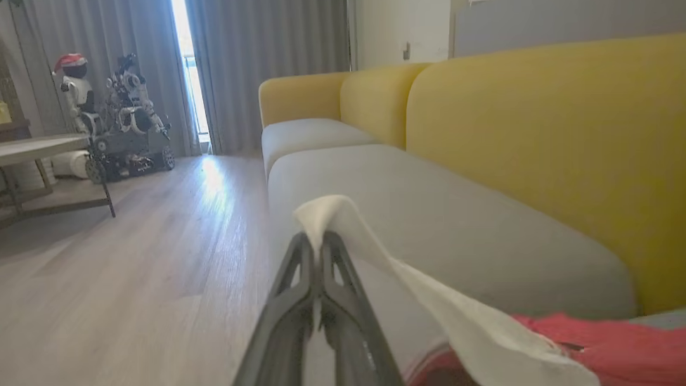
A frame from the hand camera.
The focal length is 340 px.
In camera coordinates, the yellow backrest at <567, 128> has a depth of 0.735 meters.
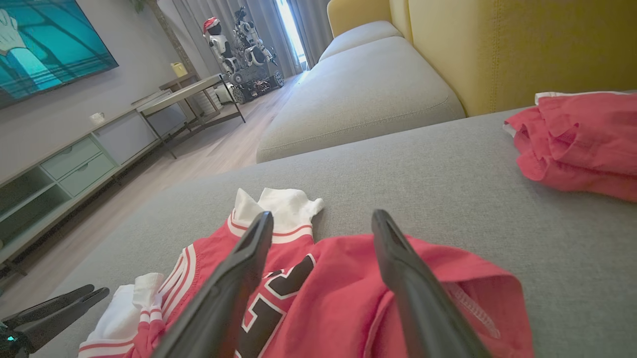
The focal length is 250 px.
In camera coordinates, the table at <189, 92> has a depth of 1.944 meters.
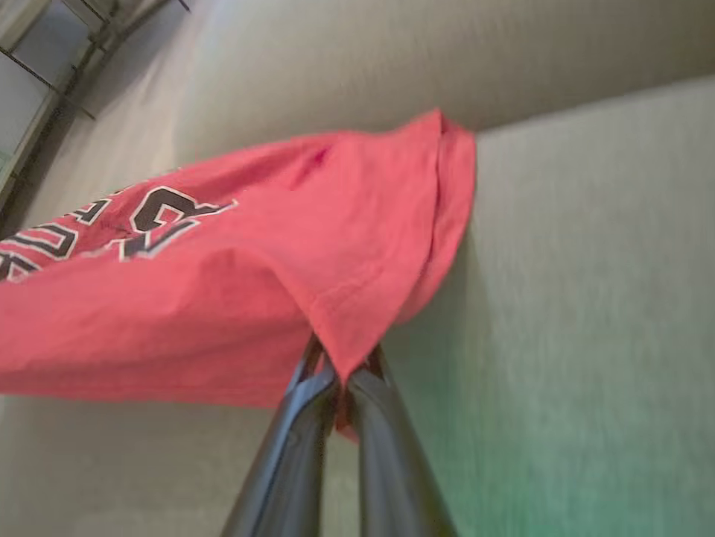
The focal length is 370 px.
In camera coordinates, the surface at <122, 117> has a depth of 1.601 meters.
